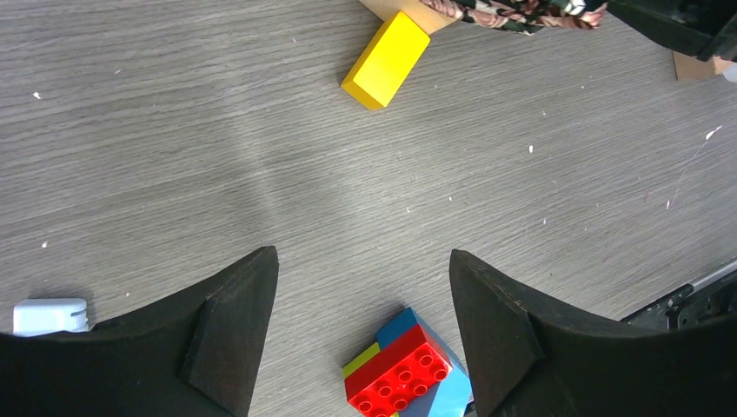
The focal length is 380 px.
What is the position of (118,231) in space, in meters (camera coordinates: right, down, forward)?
(-0.133, 0.012, 0.198)

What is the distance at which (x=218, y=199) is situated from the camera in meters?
0.21

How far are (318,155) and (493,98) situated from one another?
137 mm

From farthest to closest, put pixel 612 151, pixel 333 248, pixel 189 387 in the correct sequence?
pixel 612 151
pixel 333 248
pixel 189 387

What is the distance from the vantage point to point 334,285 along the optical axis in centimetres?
24.8

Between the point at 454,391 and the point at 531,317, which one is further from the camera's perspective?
the point at 454,391

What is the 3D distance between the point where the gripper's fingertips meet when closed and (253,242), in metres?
0.10

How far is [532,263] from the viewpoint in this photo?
1.016 feet

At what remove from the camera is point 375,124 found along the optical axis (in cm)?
24.2

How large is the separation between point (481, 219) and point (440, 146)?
6.6 cm

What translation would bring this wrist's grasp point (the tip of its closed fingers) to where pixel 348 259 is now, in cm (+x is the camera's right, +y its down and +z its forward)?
(-1.0, 1.5, 9.9)

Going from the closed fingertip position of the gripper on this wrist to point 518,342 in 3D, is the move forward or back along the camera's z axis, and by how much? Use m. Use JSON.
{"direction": "back", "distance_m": 0.067}

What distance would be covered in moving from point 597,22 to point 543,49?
132 mm

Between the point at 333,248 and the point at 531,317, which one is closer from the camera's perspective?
the point at 531,317

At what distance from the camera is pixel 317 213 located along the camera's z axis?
0.24 m

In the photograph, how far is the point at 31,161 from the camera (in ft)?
0.59

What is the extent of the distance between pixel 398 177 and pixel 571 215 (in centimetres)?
16.8

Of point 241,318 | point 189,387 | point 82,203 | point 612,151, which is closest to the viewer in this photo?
point 189,387

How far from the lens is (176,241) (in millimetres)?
209

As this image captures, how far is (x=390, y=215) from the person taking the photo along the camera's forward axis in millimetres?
255

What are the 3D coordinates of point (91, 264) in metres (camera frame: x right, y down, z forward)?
(-0.146, 0.029, 0.196)

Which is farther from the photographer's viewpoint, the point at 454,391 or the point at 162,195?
the point at 454,391

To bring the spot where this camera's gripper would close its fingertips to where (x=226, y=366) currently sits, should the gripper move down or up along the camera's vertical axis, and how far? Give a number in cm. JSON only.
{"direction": "down", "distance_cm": 2.2}

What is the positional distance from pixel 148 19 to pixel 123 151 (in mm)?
68

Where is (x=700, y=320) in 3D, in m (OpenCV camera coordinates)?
(0.354, 0.118, 0.396)

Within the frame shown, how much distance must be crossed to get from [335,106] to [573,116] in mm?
200

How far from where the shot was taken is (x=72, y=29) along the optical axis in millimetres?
179
